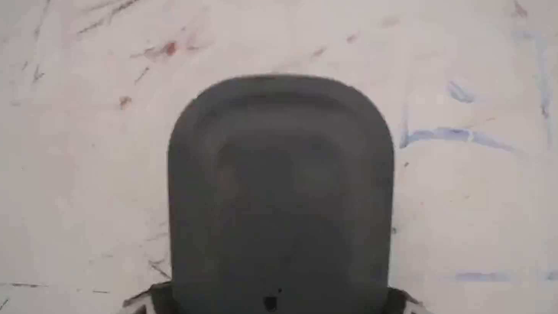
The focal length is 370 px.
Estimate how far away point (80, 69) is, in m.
0.132
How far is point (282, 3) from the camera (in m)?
0.125
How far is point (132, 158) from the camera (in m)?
0.136
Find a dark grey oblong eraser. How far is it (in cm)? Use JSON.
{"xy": [279, 161], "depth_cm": 9.1}
